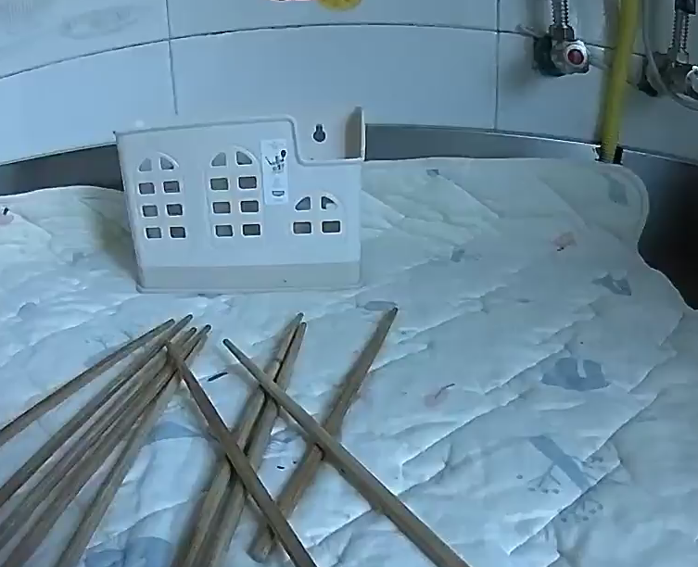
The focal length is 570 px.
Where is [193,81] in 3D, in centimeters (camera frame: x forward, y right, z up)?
(56.6, -15.8, 22.1)

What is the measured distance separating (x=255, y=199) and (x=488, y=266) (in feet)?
0.71

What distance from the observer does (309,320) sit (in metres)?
0.41

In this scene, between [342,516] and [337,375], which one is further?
[337,375]

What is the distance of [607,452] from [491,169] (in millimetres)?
347

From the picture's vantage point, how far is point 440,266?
513 mm

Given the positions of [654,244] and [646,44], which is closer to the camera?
[646,44]

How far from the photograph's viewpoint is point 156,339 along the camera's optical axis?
389mm

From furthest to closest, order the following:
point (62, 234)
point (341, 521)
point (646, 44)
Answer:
point (62, 234) → point (646, 44) → point (341, 521)

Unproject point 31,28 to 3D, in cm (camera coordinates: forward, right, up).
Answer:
(53.4, -34.3, 31.5)

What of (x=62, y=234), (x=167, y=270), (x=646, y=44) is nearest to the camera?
(x=167, y=270)

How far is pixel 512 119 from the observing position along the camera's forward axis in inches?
22.43

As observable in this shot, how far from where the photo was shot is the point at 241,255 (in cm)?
45.2

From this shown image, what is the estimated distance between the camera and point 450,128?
22.45 inches

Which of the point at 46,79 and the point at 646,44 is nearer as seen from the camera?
the point at 646,44

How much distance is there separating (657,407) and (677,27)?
411 mm

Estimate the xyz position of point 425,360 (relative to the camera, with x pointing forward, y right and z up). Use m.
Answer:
(0.357, 0.048, -0.048)

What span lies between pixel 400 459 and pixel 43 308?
35.3cm

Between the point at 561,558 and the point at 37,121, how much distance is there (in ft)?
2.17

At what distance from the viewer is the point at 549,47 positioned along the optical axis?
0.52 m

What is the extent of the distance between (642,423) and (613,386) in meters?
0.04

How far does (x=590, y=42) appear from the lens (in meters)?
0.53

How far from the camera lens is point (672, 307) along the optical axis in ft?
1.44
